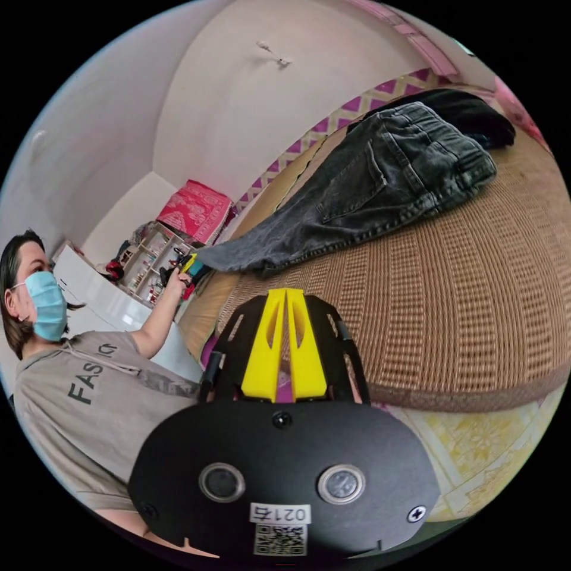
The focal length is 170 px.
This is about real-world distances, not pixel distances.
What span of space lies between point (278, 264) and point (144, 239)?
279.4cm

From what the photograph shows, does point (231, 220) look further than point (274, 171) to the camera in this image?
Yes

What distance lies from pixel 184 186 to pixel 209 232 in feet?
3.40

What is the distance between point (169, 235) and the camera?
2364 mm

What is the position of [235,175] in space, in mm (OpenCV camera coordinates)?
(-782, -1687, 2098)

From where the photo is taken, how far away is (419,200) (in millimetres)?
196

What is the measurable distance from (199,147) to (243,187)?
0.95 metres

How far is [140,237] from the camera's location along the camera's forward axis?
75.90 inches

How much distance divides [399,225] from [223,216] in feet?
9.26

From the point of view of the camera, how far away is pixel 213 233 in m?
2.45

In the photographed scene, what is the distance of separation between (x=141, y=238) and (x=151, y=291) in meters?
0.86

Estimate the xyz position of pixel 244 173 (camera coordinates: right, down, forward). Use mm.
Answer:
(-619, -1645, 2041)

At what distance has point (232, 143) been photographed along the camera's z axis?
1631 millimetres

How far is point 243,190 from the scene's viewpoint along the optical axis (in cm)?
231.6

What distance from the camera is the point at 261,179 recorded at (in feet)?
6.72

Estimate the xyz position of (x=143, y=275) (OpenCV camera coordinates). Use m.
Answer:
(-2.256, -0.218, 2.055)

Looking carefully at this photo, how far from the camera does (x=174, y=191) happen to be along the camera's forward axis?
2.56 meters

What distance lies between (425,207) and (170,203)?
3140mm

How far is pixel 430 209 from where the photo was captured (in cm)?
18.5
